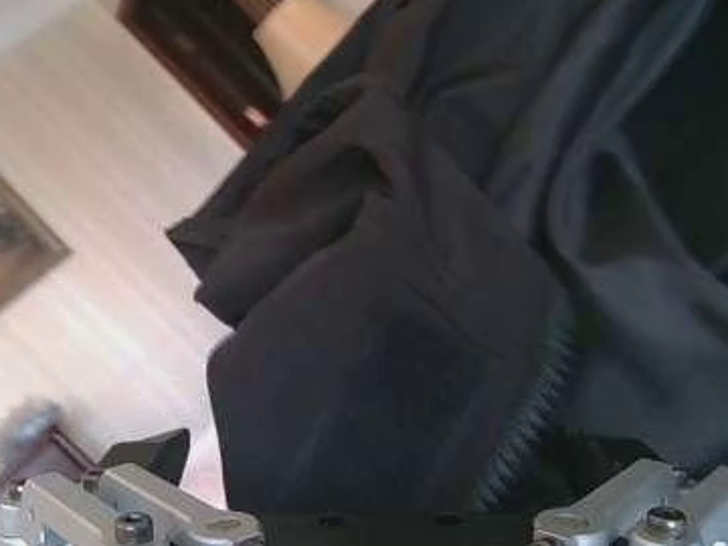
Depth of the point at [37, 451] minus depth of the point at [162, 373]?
Approx. -0.75 m.
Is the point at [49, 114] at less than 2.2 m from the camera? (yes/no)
No.
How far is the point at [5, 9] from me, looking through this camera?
Approx. 3.63 m.
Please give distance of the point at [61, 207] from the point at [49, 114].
Approx. 0.46 m.
